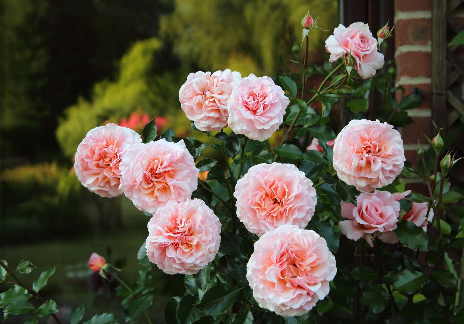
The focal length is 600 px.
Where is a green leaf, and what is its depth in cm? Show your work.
Location: (218, 299)
Endpoints: (200, 309), (241, 287)
Size in pixels = sqrt((241 - 200)^2 + (309 - 287)^2) = 47 px
Real size ≈ 5.3 cm
Distance = focal length * real size / size in pixels = 600 * 5.3 / 47 = 67.7 cm
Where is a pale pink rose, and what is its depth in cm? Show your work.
Location: (290, 270)
Endpoints: (270, 309), (310, 231)
Size in pixels = sqrt((310 - 270)^2 + (309 - 231)^2) = 88 px
Real size ≈ 9.0 cm
Distance = focal length * real size / size in pixels = 600 * 9.0 / 88 = 61.4 cm
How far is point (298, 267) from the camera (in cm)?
60.5
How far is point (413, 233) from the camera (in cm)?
73.2
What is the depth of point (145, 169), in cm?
65.4
